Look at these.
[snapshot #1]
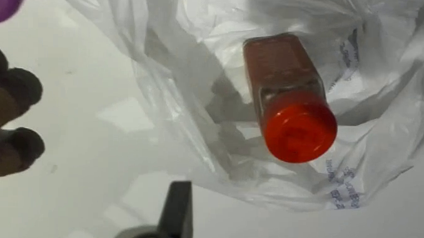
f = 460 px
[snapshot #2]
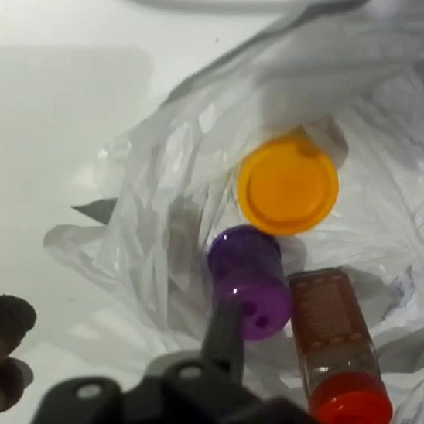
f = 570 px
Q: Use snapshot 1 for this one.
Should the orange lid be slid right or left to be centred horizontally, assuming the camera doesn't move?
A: left
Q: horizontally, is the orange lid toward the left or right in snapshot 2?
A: right
